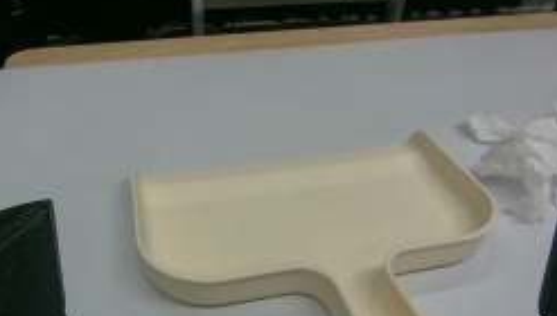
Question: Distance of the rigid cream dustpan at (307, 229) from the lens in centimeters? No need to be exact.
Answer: Approx. 25 centimeters.

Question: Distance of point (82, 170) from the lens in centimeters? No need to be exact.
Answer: Approx. 28 centimeters.

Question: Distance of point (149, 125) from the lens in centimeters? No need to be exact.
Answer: Approx. 33 centimeters.

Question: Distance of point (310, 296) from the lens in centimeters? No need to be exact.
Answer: Approx. 21 centimeters.

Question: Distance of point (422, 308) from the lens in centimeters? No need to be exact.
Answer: Approx. 21 centimeters.

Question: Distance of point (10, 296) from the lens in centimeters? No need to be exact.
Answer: Approx. 7 centimeters.

